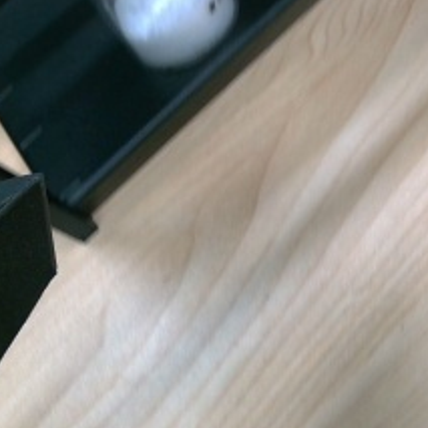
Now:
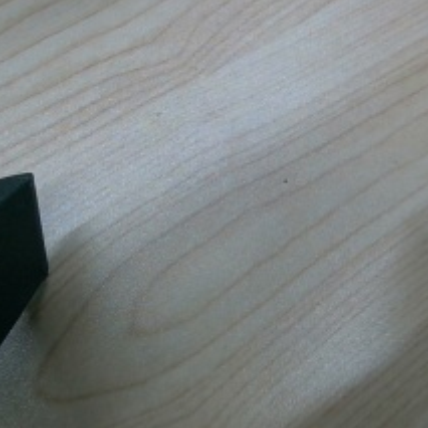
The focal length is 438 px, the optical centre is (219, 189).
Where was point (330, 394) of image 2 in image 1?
out of view
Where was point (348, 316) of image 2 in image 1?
out of view
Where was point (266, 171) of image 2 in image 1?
out of view
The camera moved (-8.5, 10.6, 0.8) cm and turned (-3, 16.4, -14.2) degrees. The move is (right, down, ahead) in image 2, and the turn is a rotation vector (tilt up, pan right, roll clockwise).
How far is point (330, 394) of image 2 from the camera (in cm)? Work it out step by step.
In image 1: out of view, so can't triangulate
Depth ≈ 12.0 cm
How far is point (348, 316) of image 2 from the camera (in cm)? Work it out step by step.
In image 1: out of view, so can't triangulate
Depth ≈ 12.7 cm
